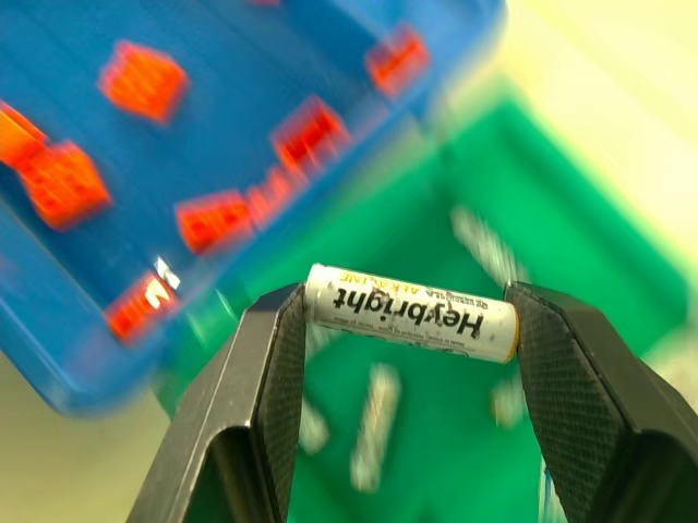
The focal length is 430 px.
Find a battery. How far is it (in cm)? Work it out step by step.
Location: (345, 300)
Edges: (306, 292), (517, 335)
Size in the image = √((517 − 306)² + (335 − 292)²) = 215 px
True size ≈ 4.8 cm
Distance = focal length × true size / size in the image = 430 × 4.8 / 215 = 9.6 cm
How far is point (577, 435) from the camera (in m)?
0.067
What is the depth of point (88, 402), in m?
0.136
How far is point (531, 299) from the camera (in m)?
0.088
